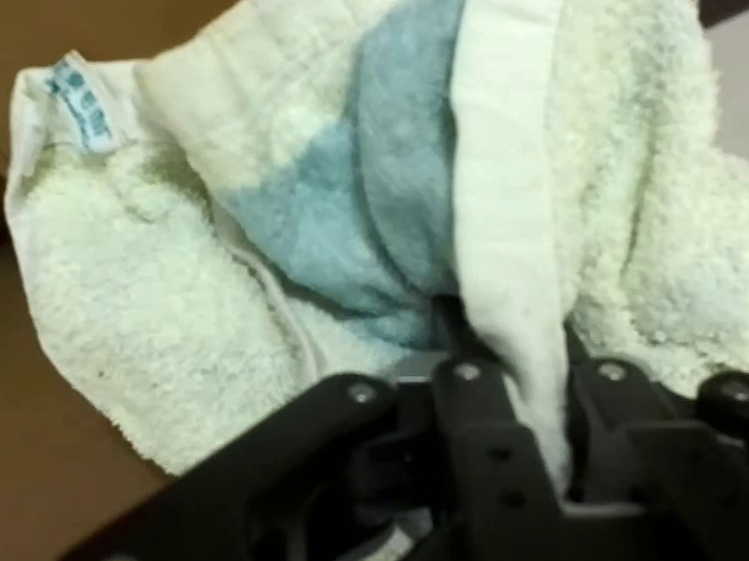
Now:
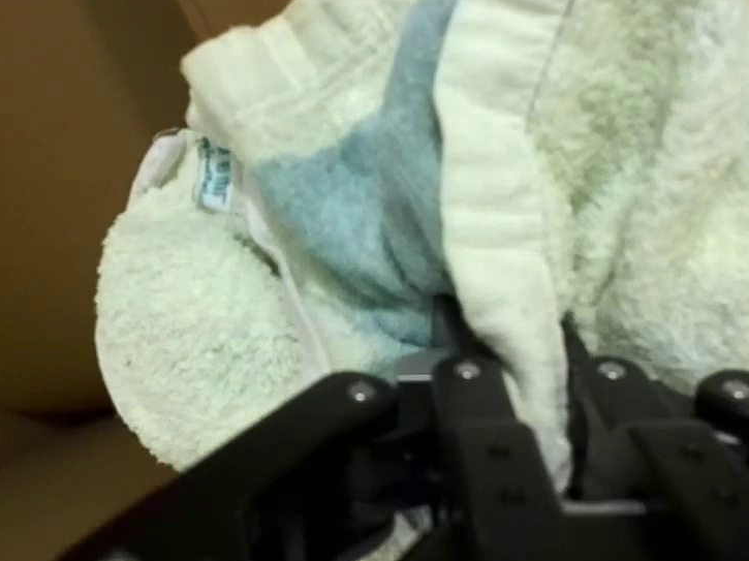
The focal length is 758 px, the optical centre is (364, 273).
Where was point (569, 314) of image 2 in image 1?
moved
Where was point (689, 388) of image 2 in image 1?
moved
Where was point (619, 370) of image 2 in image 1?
on the gripper
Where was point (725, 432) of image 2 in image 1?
on the gripper
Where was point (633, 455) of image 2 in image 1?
on the gripper
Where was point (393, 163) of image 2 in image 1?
moved
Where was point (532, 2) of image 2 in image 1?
moved
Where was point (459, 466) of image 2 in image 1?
on the gripper
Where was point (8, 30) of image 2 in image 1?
out of view
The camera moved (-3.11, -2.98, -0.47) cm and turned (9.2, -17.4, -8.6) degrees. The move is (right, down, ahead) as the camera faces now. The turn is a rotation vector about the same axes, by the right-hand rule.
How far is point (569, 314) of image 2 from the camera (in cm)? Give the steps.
Same point in image 1: it moved, so can't triangulate
Depth ≈ 14.8 cm
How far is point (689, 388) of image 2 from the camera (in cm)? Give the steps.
Same point in image 1: it moved, so can't triangulate
Depth ≈ 14.4 cm
